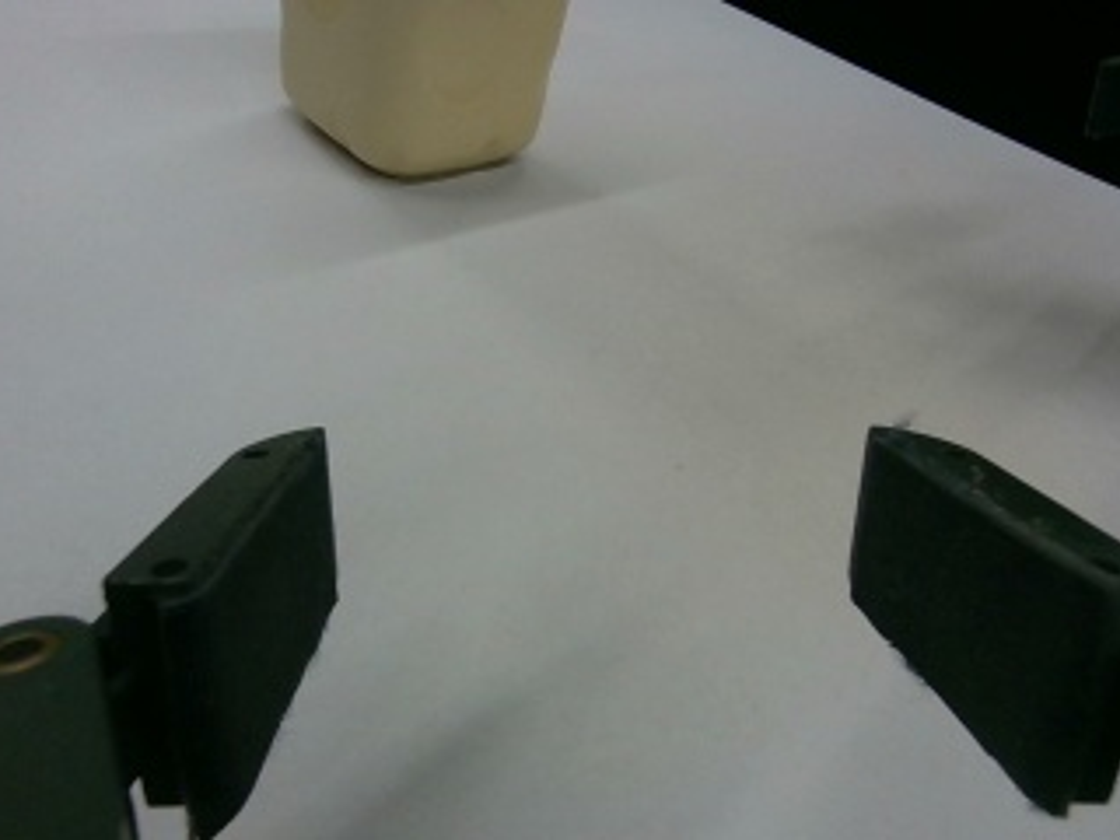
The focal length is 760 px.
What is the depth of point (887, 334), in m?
0.280
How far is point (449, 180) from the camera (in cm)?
29.4
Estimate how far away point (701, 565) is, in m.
0.180
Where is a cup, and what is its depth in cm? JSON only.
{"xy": [425, 82], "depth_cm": 24.8}
